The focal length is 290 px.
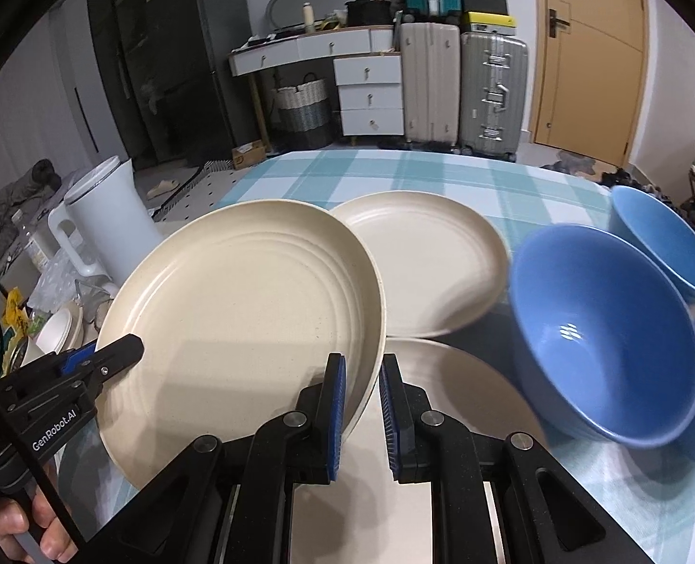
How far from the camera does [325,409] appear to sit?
79 millimetres

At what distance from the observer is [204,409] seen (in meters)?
0.130

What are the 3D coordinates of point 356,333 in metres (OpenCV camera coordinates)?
(0.005, 0.026, 0.145)

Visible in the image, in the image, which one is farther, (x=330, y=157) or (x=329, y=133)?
(x=329, y=133)

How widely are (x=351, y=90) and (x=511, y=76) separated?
0.862 metres

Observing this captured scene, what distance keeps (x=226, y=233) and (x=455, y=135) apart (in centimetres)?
155.3

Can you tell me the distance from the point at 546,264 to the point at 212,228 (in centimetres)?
23.6

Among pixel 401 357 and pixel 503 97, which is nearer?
pixel 401 357

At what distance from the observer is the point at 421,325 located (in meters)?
0.215

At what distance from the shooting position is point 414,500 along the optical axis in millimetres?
127

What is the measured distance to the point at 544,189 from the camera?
1.124ft

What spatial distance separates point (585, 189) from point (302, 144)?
1653 millimetres

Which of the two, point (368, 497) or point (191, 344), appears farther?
point (191, 344)

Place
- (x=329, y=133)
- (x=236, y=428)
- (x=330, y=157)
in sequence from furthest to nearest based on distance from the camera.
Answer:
(x=329, y=133), (x=330, y=157), (x=236, y=428)

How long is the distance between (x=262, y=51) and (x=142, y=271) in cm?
170.9

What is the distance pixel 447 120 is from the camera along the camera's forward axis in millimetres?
1323

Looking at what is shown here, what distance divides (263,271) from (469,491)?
0.536ft

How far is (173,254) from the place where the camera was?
193 millimetres

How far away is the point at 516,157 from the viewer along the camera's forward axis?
1.326 meters

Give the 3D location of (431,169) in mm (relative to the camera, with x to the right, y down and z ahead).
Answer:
(123, -167, 398)

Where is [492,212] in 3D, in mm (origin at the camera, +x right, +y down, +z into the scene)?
(173, -84, 313)

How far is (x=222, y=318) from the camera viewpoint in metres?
0.164

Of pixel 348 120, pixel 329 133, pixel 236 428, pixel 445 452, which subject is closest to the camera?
pixel 445 452
